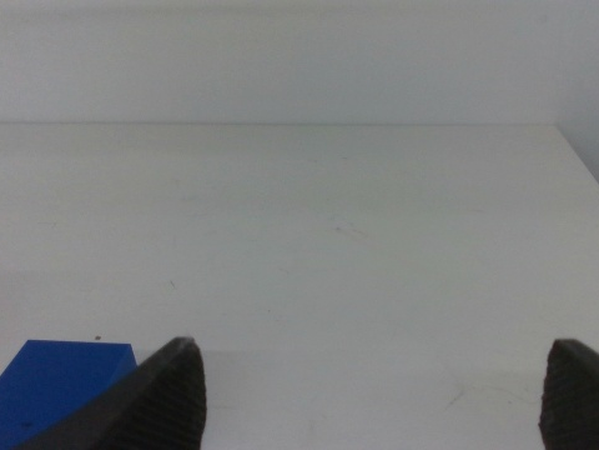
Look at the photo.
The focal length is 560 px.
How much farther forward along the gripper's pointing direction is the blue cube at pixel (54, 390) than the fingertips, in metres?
Approximately 0.099 metres.
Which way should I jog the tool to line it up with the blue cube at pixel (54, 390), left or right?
Left.
